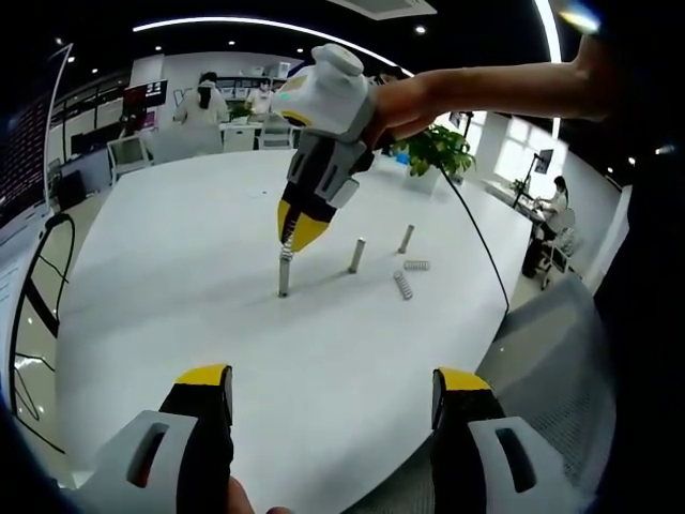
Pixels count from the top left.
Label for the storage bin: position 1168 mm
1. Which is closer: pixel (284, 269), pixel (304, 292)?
pixel (284, 269)
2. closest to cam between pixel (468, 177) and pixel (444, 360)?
pixel (444, 360)
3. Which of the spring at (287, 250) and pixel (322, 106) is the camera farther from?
spring at (287, 250)
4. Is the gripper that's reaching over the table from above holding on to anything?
Yes, it's holding a coiled spring at the top of one of the upright posts.
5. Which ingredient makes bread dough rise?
Yeast
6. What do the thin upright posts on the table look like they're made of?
They look like they're made of metal.
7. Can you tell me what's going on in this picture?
Someone is using a hand-held gripper with yellow tips at a big white table where small metal posts stand upright and coiled springs lie nearby. The setting is an office, with a leafy green plant on the table and a few people in the background. Another pair of yellow-tipped jaws shows at the bottom of the view.
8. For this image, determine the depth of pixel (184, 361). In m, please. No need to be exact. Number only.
0.18
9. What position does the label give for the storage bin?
The label gives a position of 1168 mm.
